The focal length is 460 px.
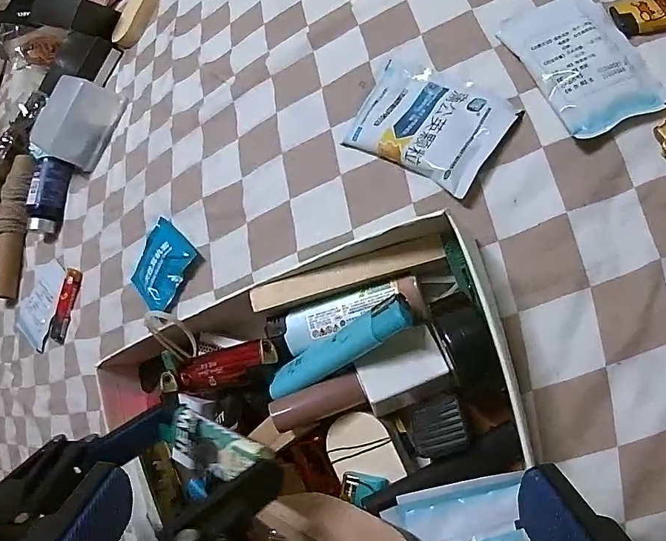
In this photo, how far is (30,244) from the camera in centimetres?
51.8

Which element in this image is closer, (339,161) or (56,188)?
(339,161)

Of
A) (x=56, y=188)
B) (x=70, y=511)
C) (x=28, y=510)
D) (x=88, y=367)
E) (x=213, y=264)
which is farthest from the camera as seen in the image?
(x=56, y=188)

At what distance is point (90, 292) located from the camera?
16.65 inches

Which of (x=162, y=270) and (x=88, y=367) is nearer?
(x=162, y=270)

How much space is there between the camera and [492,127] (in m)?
0.230

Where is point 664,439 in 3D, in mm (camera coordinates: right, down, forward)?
(152, 70, 157)

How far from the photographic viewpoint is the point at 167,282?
343mm

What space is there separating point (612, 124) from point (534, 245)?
0.079 metres

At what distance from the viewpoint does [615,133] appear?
7.80 inches

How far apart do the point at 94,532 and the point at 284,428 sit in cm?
13.5

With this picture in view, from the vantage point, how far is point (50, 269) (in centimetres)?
47.4

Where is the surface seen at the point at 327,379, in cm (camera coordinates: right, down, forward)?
(-0.3, 5.1, 21.0)

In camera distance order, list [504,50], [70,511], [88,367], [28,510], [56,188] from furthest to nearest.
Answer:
1. [56,188]
2. [88,367]
3. [504,50]
4. [28,510]
5. [70,511]

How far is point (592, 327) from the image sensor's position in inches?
7.43

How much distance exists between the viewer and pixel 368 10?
300 mm

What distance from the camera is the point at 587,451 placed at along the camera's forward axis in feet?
0.581

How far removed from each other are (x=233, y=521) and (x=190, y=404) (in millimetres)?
134

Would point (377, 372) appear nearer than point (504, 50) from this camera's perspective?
Yes

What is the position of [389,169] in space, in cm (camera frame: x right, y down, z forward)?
(3.3, -6.0, 26.6)

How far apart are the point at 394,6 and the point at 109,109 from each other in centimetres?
34.4

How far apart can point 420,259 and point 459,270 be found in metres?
0.018

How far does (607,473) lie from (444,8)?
0.958 ft
